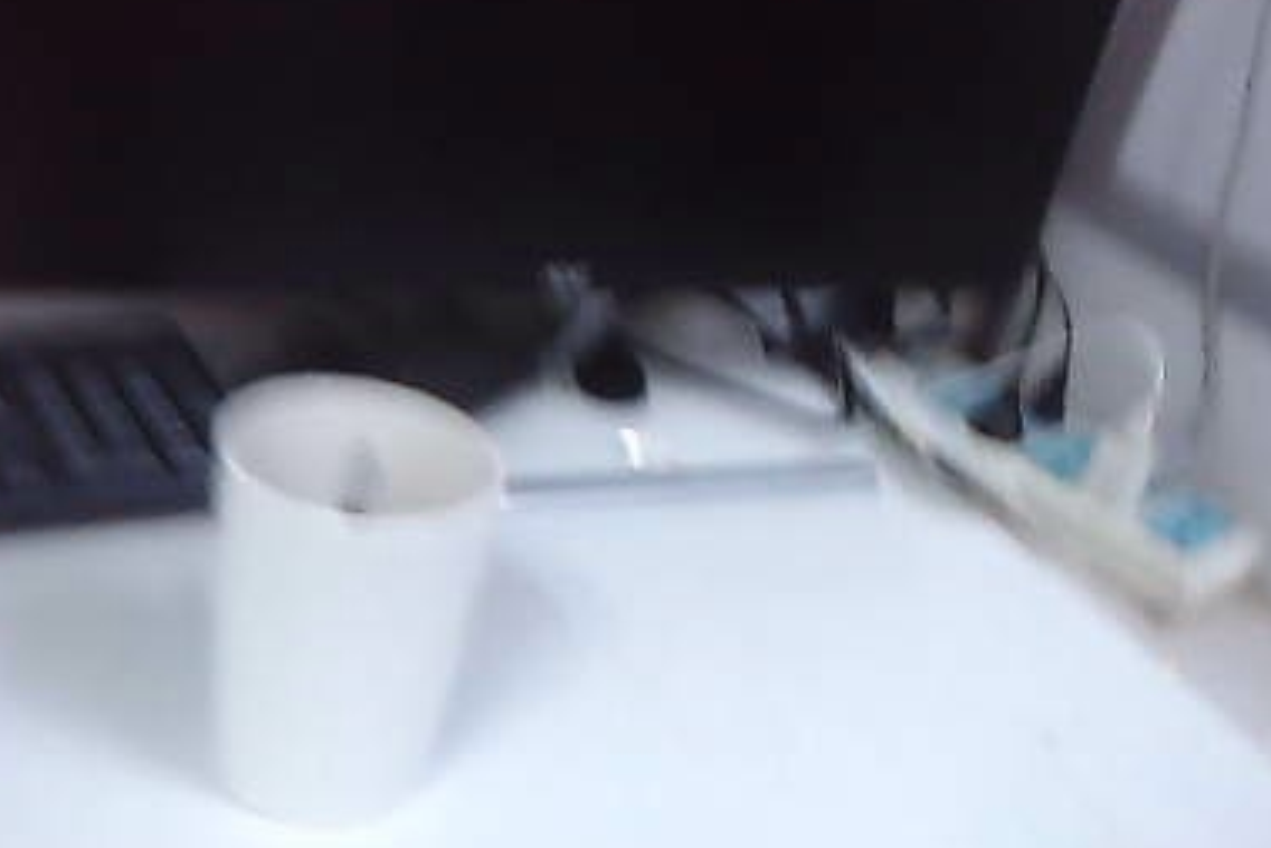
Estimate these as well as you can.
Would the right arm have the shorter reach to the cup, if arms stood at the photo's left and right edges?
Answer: no
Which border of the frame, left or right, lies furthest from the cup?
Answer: right
